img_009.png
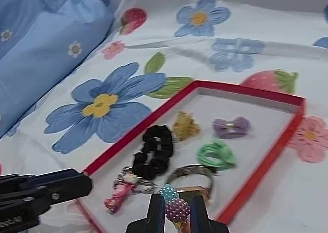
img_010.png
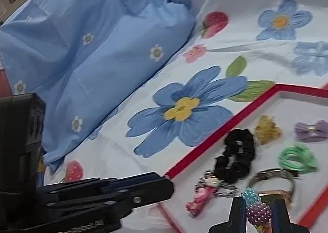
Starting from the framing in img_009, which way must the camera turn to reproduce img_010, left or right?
left
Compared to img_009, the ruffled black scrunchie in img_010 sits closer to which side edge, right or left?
right
